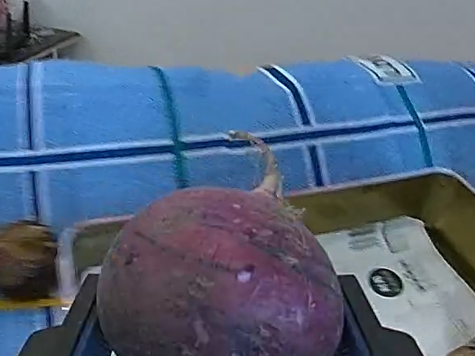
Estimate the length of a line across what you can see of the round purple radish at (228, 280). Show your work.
Physical size: about 4.6 cm
Edges: (94, 312), (327, 257)
Size in pixels = sqrt((327 - 94)^2 + (312 - 257)^2) = 239 px
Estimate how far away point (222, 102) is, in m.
0.283
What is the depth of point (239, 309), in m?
0.080
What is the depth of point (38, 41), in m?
1.418
